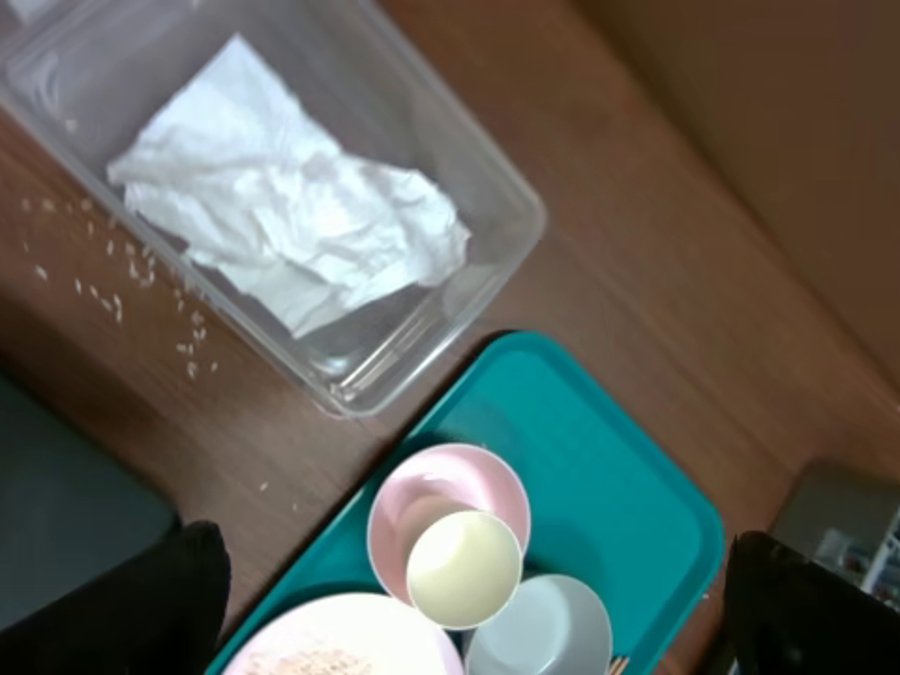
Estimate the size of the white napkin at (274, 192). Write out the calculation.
True size ≈ 17.9 cm
Edge pixels: (164, 109), (400, 287)
Size in pixels = √((400 − 164)² + (287 − 109)²) = 296 px
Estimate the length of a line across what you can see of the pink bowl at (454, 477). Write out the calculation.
True size ≈ 11.7 cm
Edge pixels: (367, 548), (520, 480)
Size in pixels = √((520 − 367)² + (548 − 480)²) = 167 px
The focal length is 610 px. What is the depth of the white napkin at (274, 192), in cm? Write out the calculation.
Depth = focal length × true size ÷ size in pixels = 610 × 17.9 ÷ 296 = 36.9 cm
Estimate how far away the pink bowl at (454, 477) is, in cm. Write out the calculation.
Depth = focal length × true size ÷ size in pixels = 610 × 11.7 ÷ 167 = 42.7 cm
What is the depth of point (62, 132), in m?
0.39
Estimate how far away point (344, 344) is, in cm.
44.0
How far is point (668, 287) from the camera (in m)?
0.56
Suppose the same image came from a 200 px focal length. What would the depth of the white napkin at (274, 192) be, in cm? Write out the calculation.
Depth = focal length × true size ÷ size in pixels = 200 × 17.9 ÷ 296 = 12.1 cm
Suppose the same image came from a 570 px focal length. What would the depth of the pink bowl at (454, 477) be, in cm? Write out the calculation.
Depth = focal length × true size ÷ size in pixels = 570 × 11.7 ÷ 167 = 39.9 cm
